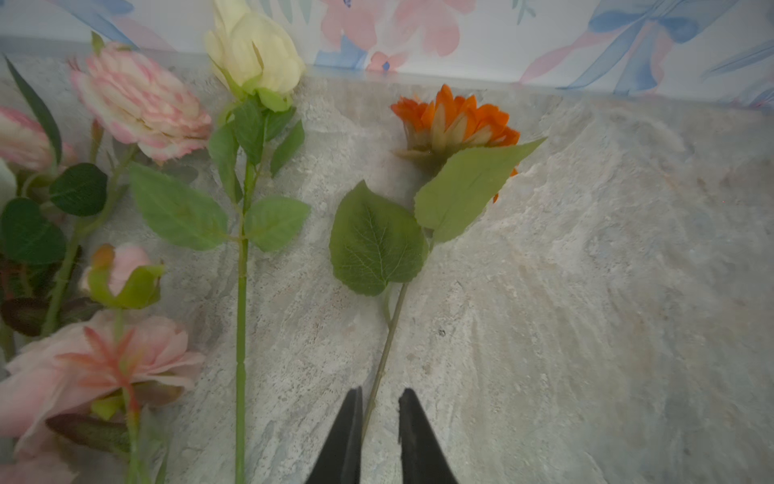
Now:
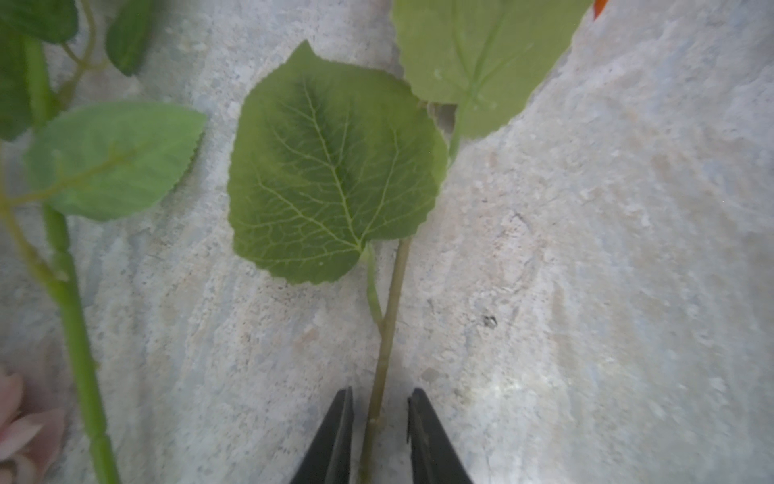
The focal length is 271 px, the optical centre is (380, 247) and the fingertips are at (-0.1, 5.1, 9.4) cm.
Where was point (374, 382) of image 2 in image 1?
[381, 357]
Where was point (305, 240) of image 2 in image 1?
[363, 275]
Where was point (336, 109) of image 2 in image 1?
[381, 220]
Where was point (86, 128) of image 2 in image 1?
[264, 207]
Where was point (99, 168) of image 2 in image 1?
[266, 226]
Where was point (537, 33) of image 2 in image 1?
[468, 209]
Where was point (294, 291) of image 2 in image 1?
[345, 303]
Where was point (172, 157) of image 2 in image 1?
[292, 225]
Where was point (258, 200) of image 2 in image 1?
[344, 254]
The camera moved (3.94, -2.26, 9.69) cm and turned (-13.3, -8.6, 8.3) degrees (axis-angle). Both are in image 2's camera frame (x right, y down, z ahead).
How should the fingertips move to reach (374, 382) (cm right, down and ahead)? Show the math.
In image 1: (381, 357)
Lens distortion: small
Corrected for the turn = (381, 357) rotated by (13.3, 8.6, -8.3) degrees = (431, 286)
Parallax in y = 286 - 382 = -96 px
Pixels from centre = 286 - 247 = 39 px
Depth = (focal length · move down - pixels from centre · move ahead) / parallax = (271 · (-2.26) - 39 · 9.69) / (-96) = (-612.46 - 377.91) / (-96) = -990.37 / (-96) = 10.3 cm
Right of the camera ≈ -0.2 cm
Down from the camera ≈ 4.8 cm
Offset = (right, down, depth) - fingertips = (-0.2, 4.8, 10.3) - (-0.1, 5.1, 9.4) = (-0.1, -0.3, 0.9) cm
Between the fingers? maybe
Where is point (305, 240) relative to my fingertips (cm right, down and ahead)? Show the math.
In image 1: (363, 275)
Lens distortion: small
Corrected for the turn = (363, 275) rotated by (13.3, 8.6, -8.3) degrees = (403, 211)
Parallax in x = 403 - 305 = 98 px
Pixels from centre = 403 - 380 = 23 px
Depth = (focal length · move right - pixels from centre · move ahead) / parallax = (271 · 3.94 - 23 · 9.69) / 98 = (1067.74 - 222.87) / 98 = 844.87 / 98 = 8.6 cm
Right of the camera = (x - centre x) · depth / focal length = (305 - 380) · 8.6 / 271 = -2.4 cm
Down from the camera = (y - centre y) · depth / focal length = (240 - 247) · 8.6 / 271 = -0.2 cm
Offset = (right, down, depth) - fingertips = (-2.4, -0.2, 8.6) - (-0.1, 5.1, 9.4) = (-2.3, -5.3, -0.8) cm
Between the fingers? no
